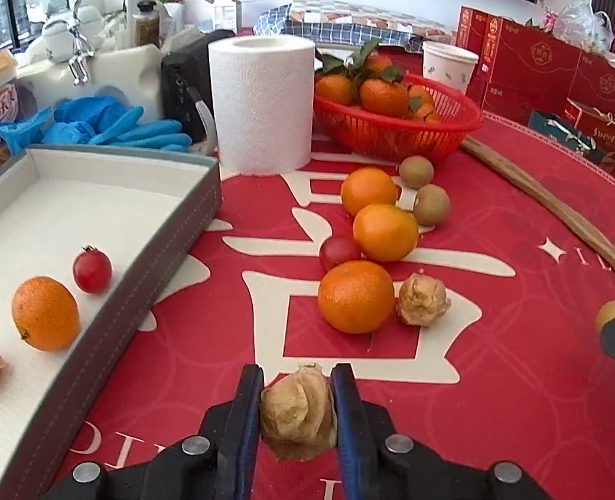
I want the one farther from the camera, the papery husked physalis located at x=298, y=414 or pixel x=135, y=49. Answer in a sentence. Between the papery husked physalis located at x=298, y=414 and pixel x=135, y=49, the greater distance from the camera belongs to pixel x=135, y=49.
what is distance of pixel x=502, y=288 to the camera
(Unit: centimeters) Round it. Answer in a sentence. Along the camera's viewing axis, pixel x=502, y=288 is 20 cm out.
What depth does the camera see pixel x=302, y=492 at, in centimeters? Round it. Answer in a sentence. Pixel x=302, y=492 is at a depth of 12 cm.
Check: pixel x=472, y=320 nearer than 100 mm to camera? no
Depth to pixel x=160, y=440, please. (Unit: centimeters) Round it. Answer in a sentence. The z-distance from the camera to pixel x=160, y=440 is 13 cm.
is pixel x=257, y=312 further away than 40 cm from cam no
